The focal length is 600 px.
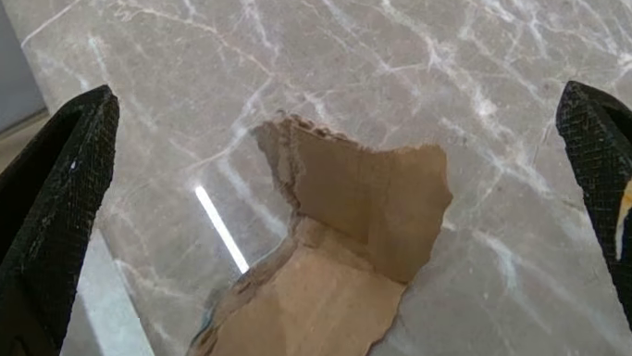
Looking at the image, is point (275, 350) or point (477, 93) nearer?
point (275, 350)

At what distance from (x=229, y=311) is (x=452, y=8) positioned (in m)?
0.124

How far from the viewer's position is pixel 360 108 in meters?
0.186

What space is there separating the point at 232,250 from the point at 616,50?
0.441 feet

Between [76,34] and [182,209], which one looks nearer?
[182,209]

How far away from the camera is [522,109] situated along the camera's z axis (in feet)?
0.597

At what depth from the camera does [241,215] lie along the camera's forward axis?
0.172 meters

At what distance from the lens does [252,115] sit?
0.188m

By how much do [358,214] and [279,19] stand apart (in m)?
0.093

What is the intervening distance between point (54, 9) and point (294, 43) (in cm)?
9.4

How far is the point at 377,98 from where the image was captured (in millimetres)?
187

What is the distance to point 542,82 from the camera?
18.6cm

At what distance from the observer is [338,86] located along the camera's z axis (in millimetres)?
191

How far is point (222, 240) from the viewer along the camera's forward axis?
16.8 centimetres

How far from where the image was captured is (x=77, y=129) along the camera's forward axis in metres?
0.099

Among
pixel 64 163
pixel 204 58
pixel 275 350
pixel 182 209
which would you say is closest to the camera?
pixel 64 163

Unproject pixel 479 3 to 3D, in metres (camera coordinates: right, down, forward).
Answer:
(0.056, -0.060, 0.203)

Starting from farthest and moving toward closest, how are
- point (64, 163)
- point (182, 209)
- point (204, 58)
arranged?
point (204, 58)
point (182, 209)
point (64, 163)

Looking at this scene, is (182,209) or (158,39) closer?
(182,209)

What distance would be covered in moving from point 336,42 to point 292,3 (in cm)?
2.4

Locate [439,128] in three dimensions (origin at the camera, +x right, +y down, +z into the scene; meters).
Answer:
(0.037, -0.015, 0.181)

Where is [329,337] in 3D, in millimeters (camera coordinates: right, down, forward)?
(3, 39, 152)

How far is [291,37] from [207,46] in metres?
0.029
